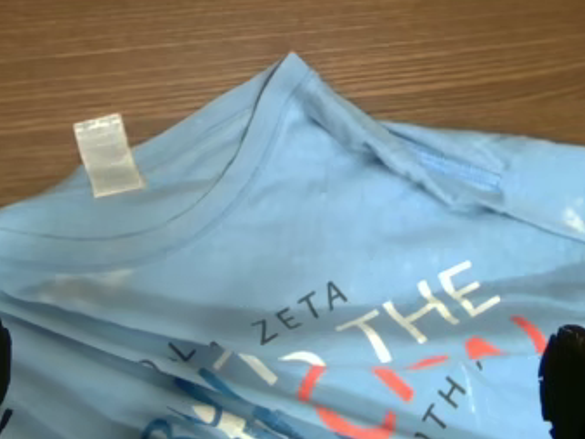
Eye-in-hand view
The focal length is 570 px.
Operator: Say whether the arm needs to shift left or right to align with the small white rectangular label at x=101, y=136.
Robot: Left, no doubt.
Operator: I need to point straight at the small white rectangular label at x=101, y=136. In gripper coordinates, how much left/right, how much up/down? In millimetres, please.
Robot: It's 100 millimetres left and 64 millimetres down.
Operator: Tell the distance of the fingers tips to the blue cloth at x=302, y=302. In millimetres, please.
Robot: Distance is 231 millimetres.
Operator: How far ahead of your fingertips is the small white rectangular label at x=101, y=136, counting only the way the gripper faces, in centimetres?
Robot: The small white rectangular label at x=101, y=136: 21.9 centimetres.
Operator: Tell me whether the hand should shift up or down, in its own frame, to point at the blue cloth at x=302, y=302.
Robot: Shift down.
